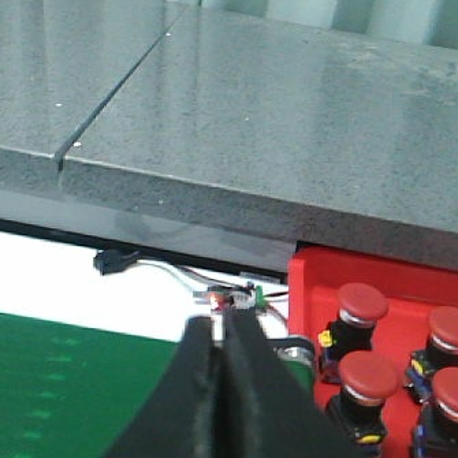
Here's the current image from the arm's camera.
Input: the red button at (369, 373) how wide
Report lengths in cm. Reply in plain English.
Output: The span of the red button at (369, 373) from edge to edge is 3.8 cm.
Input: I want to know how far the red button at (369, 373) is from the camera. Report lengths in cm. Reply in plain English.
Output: Measured from the camera, the red button at (369, 373) is 42.6 cm away.
